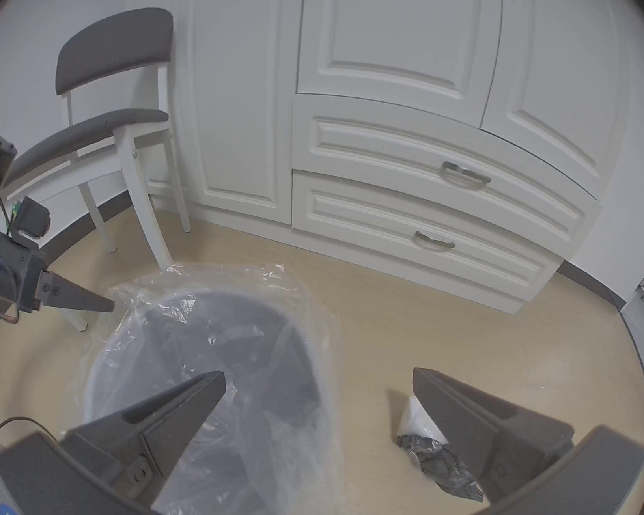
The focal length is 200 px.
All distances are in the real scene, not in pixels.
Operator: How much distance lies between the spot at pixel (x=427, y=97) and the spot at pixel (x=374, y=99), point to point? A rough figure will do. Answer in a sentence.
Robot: As the crow flies, the spot at pixel (x=427, y=97) to the spot at pixel (x=374, y=99) is 11 cm.
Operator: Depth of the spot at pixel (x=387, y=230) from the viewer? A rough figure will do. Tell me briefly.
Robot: The spot at pixel (x=387, y=230) sits 52 cm from the camera.
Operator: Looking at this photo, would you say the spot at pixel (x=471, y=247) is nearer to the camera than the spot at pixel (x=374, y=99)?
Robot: No
